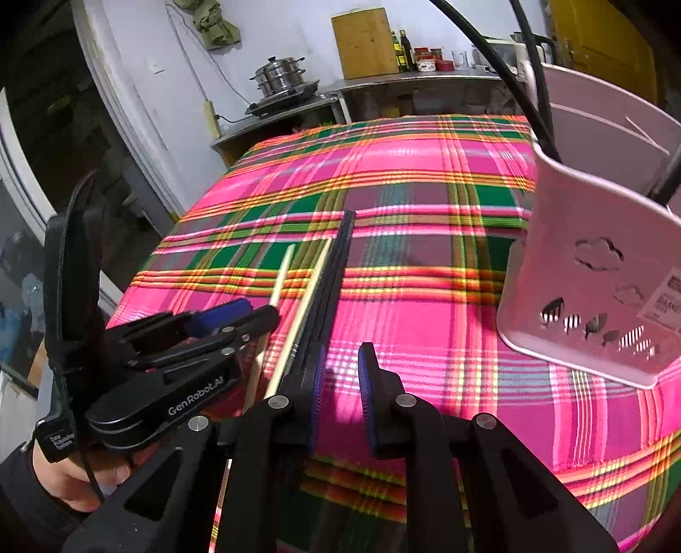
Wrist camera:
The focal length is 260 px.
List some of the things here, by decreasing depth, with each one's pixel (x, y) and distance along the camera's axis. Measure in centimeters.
plaid tablecloth: [437, 203], 22.1 cm
wooden chopstick: [301, 314], 18.7 cm

